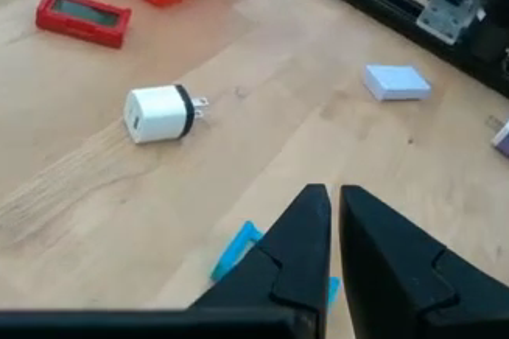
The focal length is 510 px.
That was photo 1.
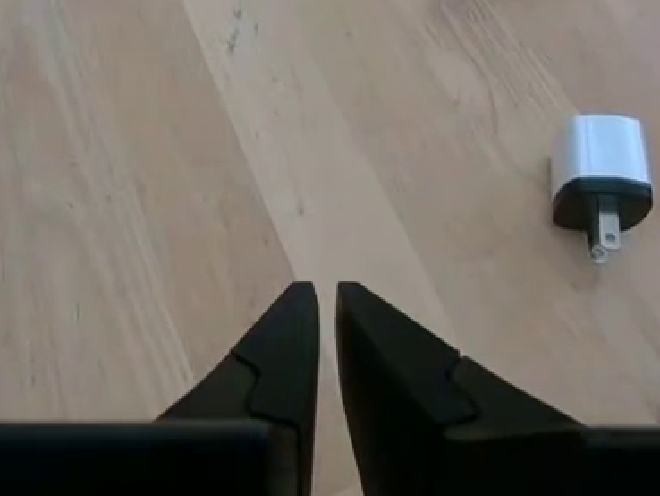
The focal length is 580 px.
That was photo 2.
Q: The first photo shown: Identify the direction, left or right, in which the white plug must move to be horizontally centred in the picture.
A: right
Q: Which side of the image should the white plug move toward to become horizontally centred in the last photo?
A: left
